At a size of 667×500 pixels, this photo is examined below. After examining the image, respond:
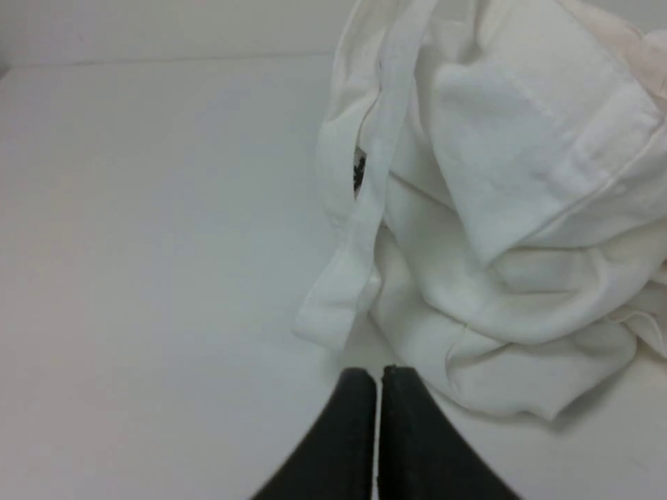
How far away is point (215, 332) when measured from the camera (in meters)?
0.306

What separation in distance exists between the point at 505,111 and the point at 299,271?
0.157m

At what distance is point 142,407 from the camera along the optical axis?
277 mm

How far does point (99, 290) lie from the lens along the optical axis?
334 millimetres

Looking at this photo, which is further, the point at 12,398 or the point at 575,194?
the point at 12,398

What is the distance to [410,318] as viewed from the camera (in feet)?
0.895

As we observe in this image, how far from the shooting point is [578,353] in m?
0.249

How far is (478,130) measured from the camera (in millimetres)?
218

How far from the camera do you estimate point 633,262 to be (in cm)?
22.4

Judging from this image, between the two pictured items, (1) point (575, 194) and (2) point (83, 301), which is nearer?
(1) point (575, 194)

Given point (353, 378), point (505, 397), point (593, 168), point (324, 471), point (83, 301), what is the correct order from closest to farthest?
point (324, 471) → point (353, 378) → point (593, 168) → point (505, 397) → point (83, 301)

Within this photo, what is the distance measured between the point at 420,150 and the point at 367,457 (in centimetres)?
16.8

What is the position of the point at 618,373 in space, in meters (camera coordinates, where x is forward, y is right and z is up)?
(0.271, 0.126, -0.055)

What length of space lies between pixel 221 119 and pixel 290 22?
4.91 inches

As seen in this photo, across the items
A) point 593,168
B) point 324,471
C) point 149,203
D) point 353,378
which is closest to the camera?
point 324,471

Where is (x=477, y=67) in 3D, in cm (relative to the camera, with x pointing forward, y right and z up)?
(21.2, 4.9, 6.2)

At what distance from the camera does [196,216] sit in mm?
377

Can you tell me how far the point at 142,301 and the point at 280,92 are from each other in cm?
22.9

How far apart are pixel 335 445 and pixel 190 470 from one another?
186mm

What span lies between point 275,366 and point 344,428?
0.201m

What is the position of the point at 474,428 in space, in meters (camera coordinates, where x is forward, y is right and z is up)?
(0.258, 0.059, -0.074)

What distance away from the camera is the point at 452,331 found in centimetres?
26.1

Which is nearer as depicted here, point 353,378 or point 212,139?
point 353,378
